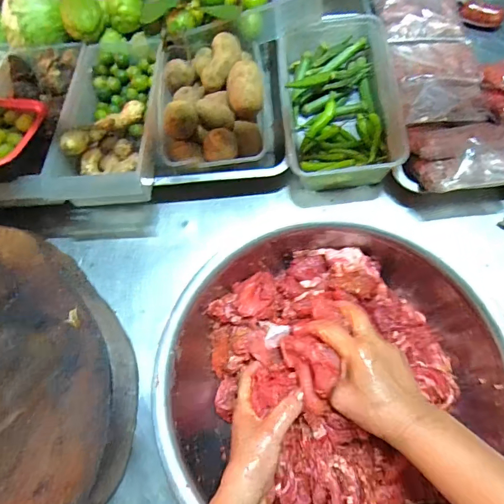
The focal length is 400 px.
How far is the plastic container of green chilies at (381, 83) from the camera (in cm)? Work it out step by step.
Endpoints: (343, 14), (343, 188)
True size ≈ 26.7 cm
Apparent size = 188 - 14 = 174 px
Depth = focal length * true size / apparent size = 400 * 26.7 / 174 = 61.4 cm
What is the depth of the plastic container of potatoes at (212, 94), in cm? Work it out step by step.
Endpoints: (212, 24), (212, 167)
True size ≈ 22.0 cm
Apparent size = 167 - 24 = 143 px
Depth = focal length * true size / apparent size = 400 * 22.0 / 143 = 61.5 cm
